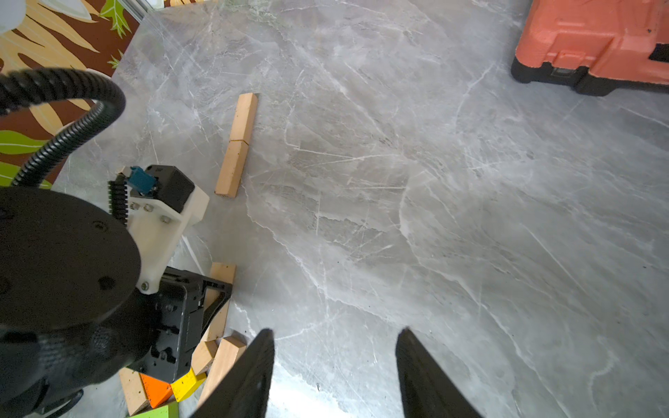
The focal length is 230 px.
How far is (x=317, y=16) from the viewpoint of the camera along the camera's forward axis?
38.4cm

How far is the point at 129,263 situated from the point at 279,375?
0.19m

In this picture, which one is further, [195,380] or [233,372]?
[195,380]

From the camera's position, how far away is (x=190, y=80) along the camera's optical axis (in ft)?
1.40

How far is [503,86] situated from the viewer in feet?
0.87

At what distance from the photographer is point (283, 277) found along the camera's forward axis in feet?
0.88

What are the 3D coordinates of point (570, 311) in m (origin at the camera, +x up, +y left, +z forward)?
(-0.080, -0.196, 0.193)

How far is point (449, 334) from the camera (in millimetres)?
211

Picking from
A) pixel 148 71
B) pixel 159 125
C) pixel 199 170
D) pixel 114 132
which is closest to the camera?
pixel 199 170

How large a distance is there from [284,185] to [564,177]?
29.3 cm

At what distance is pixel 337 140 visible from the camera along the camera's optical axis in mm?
302

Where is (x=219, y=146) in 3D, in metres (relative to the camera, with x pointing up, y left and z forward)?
(0.088, 0.172, 0.357)

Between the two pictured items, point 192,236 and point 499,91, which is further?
point 192,236

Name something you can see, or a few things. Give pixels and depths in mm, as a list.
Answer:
- bare table (470, 216): 235 mm

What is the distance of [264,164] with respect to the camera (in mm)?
323

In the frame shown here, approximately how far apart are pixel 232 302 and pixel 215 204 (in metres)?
0.13

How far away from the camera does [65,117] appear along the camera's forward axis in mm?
496

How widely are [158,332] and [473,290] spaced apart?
0.26m
